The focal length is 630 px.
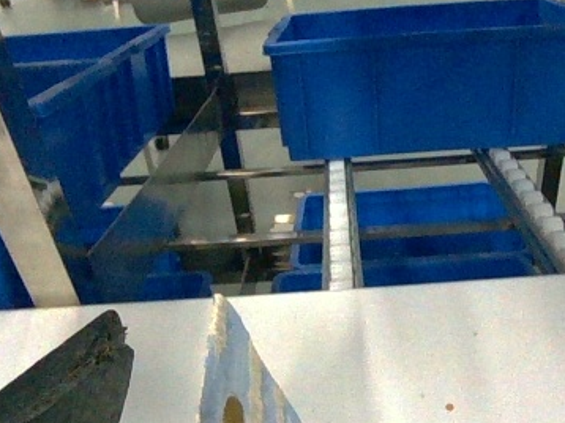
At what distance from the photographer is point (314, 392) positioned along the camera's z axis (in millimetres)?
415

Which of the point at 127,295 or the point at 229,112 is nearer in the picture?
the point at 127,295

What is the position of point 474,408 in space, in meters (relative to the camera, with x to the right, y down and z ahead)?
(0.119, 0.122, 0.387)

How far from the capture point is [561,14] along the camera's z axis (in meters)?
0.948

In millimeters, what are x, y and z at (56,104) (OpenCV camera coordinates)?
(-229, -109, 656)

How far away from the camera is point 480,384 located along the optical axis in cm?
40.0

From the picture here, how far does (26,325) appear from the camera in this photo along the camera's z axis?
50.1 centimetres

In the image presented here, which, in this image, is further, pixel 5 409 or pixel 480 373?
pixel 480 373

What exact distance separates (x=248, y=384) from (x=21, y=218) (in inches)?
10.79

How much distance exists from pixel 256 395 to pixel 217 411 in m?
0.044

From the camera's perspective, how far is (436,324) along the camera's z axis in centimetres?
44.6

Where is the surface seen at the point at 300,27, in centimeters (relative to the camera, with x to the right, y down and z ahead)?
(3.2, -31.6, 106.8)

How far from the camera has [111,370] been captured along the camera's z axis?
9.5 centimetres

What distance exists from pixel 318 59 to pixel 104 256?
0.395m

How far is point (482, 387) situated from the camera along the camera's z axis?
0.398 meters

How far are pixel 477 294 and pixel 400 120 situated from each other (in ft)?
1.436

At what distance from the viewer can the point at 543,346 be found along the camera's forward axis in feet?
1.369

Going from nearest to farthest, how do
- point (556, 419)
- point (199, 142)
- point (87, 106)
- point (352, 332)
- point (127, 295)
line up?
point (556, 419) < point (352, 332) < point (127, 295) < point (87, 106) < point (199, 142)

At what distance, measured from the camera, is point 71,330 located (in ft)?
1.610

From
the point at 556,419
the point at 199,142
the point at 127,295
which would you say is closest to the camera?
the point at 556,419

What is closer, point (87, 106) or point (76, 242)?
point (76, 242)

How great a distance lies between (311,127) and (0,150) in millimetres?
501

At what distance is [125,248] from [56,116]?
162 millimetres
